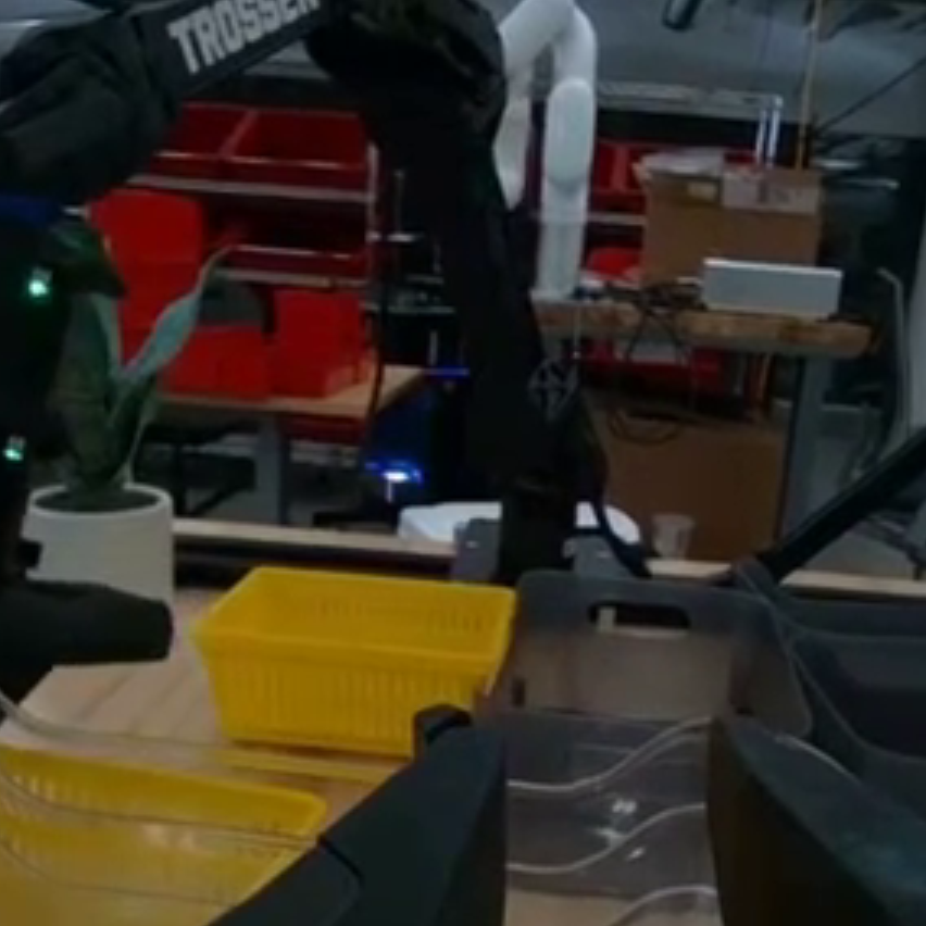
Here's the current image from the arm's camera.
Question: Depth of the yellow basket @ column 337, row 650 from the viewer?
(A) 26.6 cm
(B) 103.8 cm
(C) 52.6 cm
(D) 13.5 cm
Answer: (C)

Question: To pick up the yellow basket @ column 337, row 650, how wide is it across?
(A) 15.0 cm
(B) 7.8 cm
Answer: (A)

